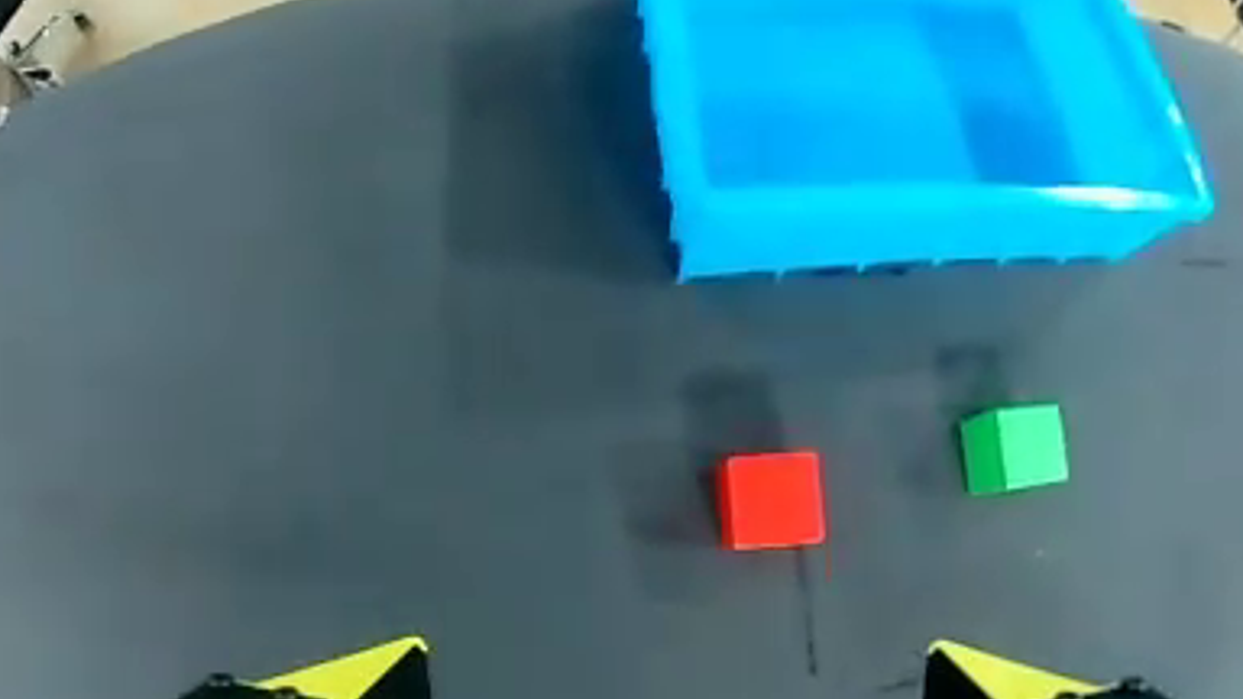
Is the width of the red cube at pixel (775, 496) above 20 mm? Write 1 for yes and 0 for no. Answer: 1
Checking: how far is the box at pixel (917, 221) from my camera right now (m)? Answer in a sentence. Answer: From where the picture was taken, the box at pixel (917, 221) is about 0.207 m away.
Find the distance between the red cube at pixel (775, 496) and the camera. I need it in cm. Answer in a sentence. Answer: The camera sees the red cube at pixel (775, 496) at a depth of 21.5 cm.
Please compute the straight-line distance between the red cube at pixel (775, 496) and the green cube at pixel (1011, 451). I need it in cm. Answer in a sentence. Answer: Taking depth into account, the red cube at pixel (775, 496) and the green cube at pixel (1011, 451) are 8.9 cm apart.
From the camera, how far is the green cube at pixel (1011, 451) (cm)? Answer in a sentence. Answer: The distance between the lens and the green cube at pixel (1011, 451) is 22.2 cm.
